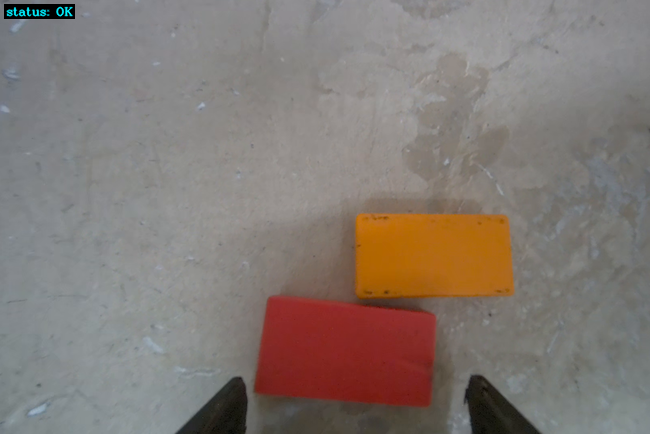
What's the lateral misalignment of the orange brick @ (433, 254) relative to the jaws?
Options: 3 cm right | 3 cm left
3 cm right
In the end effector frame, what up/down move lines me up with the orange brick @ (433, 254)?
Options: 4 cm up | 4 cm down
4 cm up
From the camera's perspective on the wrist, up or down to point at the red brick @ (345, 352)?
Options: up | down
up
